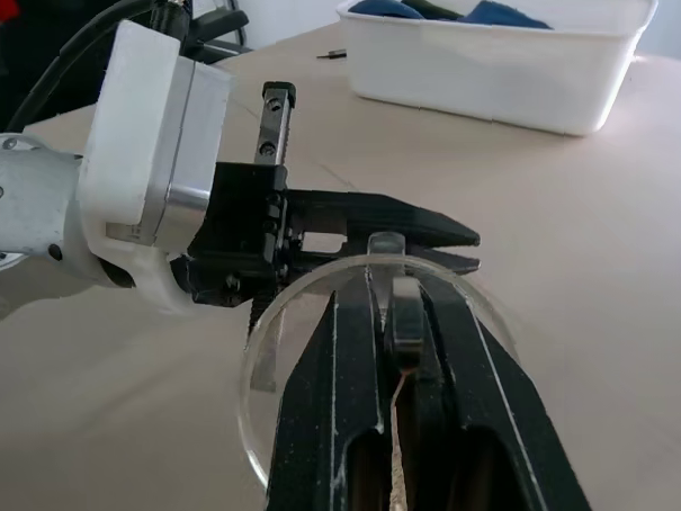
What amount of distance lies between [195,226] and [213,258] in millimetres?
40

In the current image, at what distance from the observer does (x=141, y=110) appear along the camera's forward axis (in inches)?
4.09

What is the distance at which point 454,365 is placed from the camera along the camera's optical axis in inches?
2.53

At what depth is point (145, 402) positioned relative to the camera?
0.770ft

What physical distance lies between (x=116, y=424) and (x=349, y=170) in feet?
0.82

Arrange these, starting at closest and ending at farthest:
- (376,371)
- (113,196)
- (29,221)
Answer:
(376,371), (113,196), (29,221)

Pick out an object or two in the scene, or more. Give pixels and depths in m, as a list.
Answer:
- spoon [406, 321]: 0.067 m

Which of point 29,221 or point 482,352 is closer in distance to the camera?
point 482,352

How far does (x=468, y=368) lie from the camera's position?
64 mm

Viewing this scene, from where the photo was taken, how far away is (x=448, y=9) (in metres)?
0.43

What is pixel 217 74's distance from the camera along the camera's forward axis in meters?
0.12

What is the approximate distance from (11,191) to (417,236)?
146 mm

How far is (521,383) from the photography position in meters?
0.06

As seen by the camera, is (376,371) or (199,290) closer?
(376,371)

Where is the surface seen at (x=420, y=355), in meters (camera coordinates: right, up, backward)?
(0.012, -0.014, -0.065)

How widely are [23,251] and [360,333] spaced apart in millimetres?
144

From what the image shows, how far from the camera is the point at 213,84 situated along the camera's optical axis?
0.12 meters

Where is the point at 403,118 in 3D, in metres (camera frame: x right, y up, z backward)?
(0.062, 0.133, -0.434)
